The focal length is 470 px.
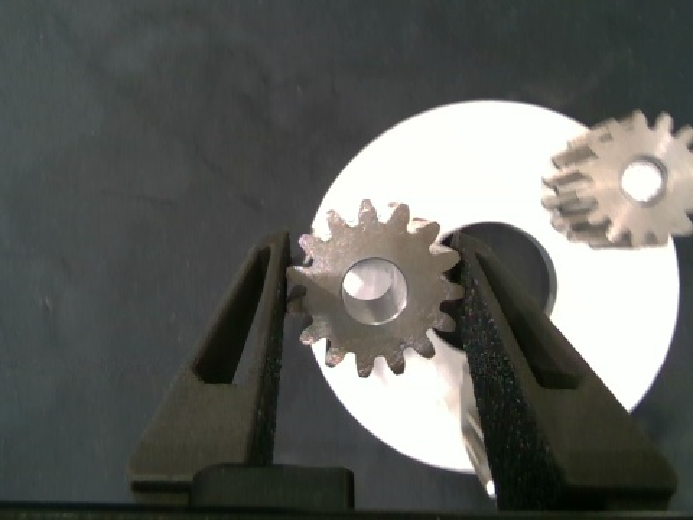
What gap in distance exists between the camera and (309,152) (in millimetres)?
180

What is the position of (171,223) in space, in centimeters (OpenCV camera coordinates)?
(-6.8, -1.4, 18.0)

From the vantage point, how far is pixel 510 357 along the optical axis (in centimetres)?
8.4

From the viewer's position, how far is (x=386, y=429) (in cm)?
17.6

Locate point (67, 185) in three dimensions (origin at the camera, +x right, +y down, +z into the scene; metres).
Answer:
(-0.110, -0.029, 0.180)

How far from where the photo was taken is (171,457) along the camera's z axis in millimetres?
65

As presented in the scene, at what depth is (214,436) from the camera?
2.66 inches

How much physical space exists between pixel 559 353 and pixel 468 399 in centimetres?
9.6

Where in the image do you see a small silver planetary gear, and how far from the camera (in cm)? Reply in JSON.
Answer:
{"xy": [331, 282], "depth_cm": 10.7}

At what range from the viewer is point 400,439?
0.577 feet

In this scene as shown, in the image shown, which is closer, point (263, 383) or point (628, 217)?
point (263, 383)

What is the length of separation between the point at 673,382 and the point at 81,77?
0.846ft

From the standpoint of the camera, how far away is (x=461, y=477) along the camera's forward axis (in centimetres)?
18.3

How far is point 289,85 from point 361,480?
156 millimetres

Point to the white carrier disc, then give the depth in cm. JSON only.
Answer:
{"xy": [598, 340], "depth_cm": 17.5}

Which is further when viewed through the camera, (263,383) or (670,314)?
(670,314)

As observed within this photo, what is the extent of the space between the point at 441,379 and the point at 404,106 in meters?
0.104

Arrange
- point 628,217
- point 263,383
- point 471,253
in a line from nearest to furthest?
point 263,383 → point 471,253 → point 628,217

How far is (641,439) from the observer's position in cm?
7.0
